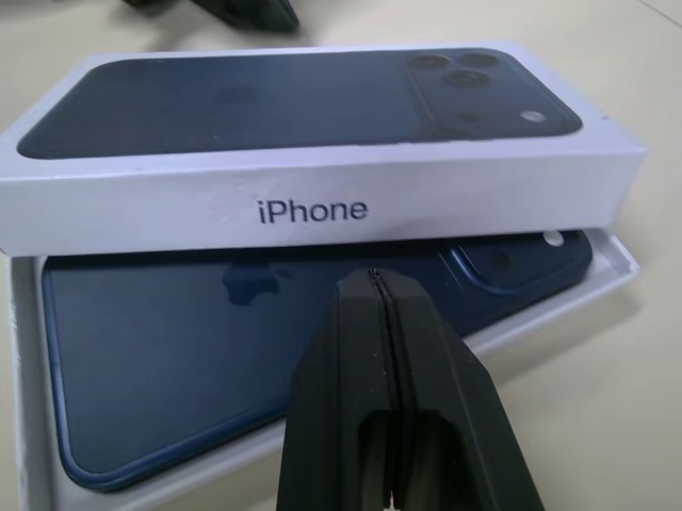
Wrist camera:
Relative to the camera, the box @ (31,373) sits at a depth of 108 mm.
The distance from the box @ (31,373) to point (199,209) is 61 mm.
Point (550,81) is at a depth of 147 mm.
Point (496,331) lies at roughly 118 mm from the camera.
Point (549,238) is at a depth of 129 mm.
